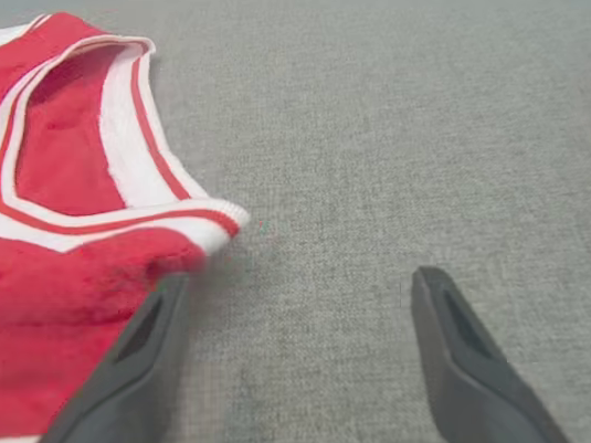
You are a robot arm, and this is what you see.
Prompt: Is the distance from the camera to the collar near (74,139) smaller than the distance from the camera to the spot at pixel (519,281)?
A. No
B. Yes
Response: A

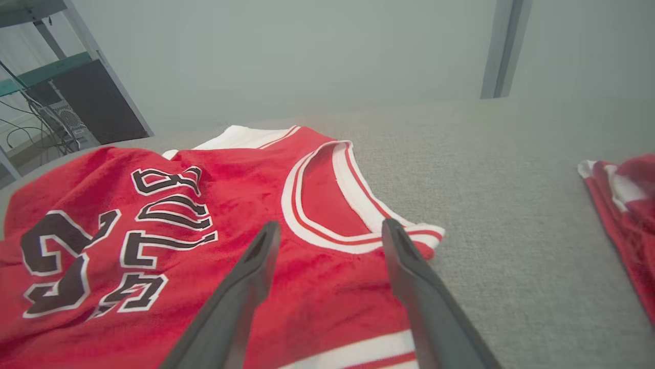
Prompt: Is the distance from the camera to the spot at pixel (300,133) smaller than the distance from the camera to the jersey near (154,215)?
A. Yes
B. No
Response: B

